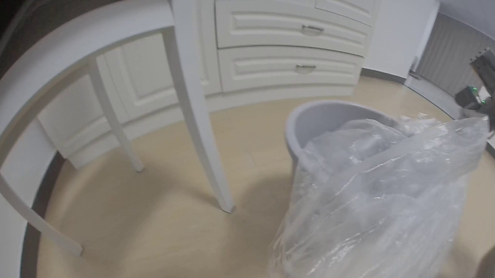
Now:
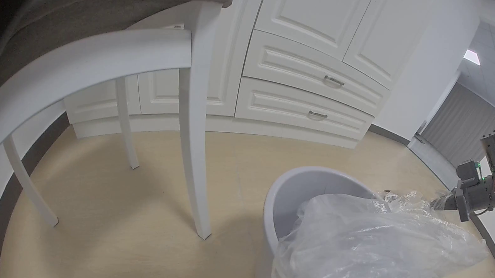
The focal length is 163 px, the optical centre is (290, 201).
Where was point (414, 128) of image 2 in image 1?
[406, 66]
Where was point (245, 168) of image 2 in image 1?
[249, 136]
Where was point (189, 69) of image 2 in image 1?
[173, 28]
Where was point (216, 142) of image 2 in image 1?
[212, 122]
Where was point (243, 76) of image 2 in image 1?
[219, 48]
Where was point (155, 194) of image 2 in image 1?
[168, 187]
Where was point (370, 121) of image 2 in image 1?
[361, 63]
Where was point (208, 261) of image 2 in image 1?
[239, 232]
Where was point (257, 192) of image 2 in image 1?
[267, 155]
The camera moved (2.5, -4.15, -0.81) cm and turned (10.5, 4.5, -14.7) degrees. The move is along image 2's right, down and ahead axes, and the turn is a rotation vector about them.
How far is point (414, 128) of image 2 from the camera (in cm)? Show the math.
Same point in image 1: (406, 66)
Lens distortion: too large to triangulate
Depth ≈ 181.8 cm
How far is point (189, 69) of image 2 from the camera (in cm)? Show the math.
Same point in image 1: (173, 28)
Lens distortion: too large to triangulate
Depth ≈ 11.8 cm
